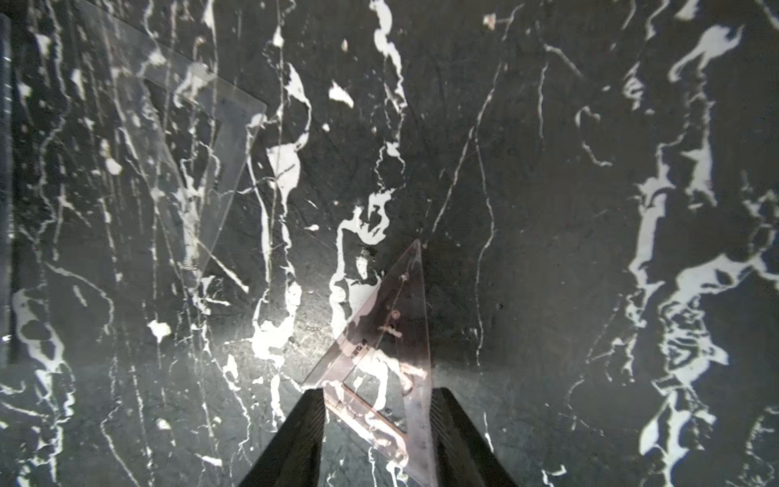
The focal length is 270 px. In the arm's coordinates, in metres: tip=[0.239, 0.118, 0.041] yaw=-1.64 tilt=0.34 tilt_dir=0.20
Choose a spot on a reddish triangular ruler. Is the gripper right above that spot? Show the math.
Reddish triangular ruler: at (390, 318)
Going straight down, the gripper lands at: (396, 354)
Offset right in the picture ~ -0.002 m
Offset up in the picture ~ 0.016 m
Picture right, in the arm's axes = (cos(yaw), sin(yaw)) = (cos(-1.64), sin(-1.64)) = (-0.069, -0.998)
Picture up, in the arm's axes = (-sin(yaw), cos(yaw)) = (0.998, -0.069)
Move = offset right * picture right + offset up * picture up = -0.002 * (-0.069, -0.998) + 0.016 * (0.998, -0.069) = (0.016, 0.001) m
Target = tip + move = (0.239, 0.118) + (0.016, 0.001) = (0.255, 0.119) m
Length of the move = sqrt(0.016**2 + 0.001**2) = 0.016 m
Lined up (within 0.02 m)? 0.016 < 0.02, so yes
